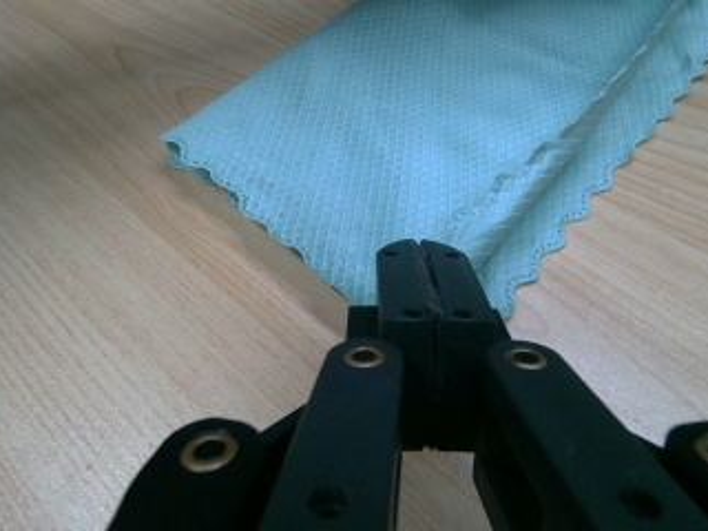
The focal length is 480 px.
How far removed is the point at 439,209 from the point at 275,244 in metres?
0.05

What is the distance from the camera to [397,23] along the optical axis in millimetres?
190

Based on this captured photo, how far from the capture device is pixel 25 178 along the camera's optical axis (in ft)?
0.54

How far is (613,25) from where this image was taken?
18.3 centimetres

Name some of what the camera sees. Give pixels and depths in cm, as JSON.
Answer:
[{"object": "cloth", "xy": [441, 122], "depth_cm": 16.1}]

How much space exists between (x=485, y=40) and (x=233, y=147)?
106mm

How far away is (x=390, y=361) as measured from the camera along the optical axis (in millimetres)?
70

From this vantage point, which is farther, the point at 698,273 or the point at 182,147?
the point at 182,147

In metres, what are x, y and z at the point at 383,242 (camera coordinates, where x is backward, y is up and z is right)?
(-0.129, 0.006, 0.008)

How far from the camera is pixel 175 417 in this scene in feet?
0.38

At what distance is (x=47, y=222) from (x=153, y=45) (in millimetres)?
95

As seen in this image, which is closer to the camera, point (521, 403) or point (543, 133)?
point (521, 403)

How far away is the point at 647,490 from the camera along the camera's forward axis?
0.05m

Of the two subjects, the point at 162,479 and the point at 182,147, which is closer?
the point at 162,479

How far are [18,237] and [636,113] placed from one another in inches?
7.91

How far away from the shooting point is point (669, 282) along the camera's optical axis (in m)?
0.12

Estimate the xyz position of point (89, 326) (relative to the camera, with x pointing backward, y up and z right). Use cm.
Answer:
(-13.0, -1.6, -7.0)

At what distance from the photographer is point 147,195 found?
155mm
